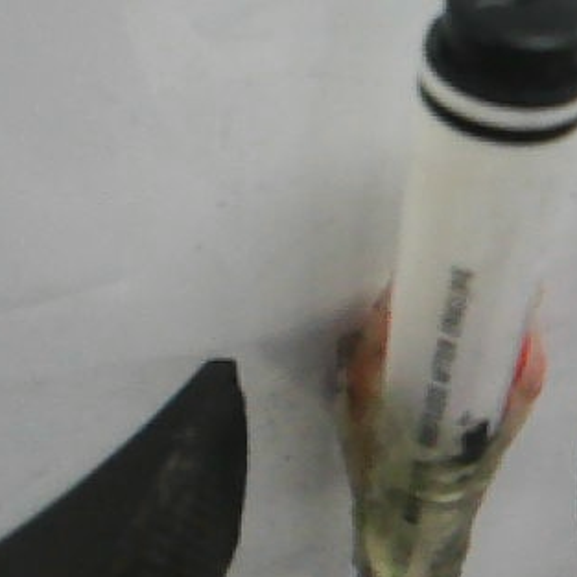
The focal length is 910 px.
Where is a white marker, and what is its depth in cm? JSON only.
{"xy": [509, 70], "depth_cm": 7.5}
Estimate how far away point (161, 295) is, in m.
0.11
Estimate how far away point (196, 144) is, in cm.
10.0
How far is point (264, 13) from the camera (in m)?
0.09
